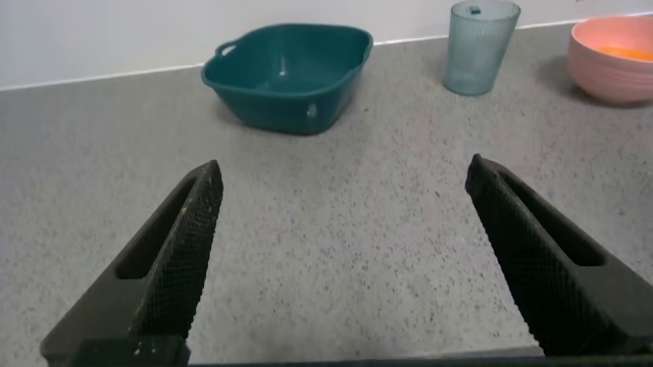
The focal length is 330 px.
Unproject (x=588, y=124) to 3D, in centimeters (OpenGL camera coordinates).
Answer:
(33.4, 7.1, -40.6)

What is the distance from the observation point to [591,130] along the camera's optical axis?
398 millimetres

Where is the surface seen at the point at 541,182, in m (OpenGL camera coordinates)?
(0.235, -0.001, -0.347)

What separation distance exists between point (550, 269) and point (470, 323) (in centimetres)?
20.8

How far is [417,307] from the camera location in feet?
0.877

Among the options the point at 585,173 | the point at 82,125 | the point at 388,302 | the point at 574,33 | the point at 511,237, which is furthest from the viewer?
the point at 82,125

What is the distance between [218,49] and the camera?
1.586 feet

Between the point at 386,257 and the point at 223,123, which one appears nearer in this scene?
the point at 386,257

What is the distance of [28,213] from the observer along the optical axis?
1.277 feet

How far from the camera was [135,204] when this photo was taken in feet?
1.257

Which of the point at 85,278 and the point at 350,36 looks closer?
the point at 85,278

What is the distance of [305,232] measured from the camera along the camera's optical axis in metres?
0.331

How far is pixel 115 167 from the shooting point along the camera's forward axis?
0.436m

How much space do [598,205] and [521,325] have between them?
163mm

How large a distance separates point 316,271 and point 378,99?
297 mm

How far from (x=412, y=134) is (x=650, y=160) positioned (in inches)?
9.94

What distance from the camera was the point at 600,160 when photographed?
0.362 meters

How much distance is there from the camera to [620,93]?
400 mm

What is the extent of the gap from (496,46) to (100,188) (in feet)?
1.755

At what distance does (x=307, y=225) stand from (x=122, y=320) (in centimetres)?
27.4

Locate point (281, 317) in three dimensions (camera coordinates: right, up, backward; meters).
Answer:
(-0.032, -0.112, -0.272)

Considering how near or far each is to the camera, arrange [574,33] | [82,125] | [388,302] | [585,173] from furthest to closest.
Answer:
[82,125], [574,33], [585,173], [388,302]
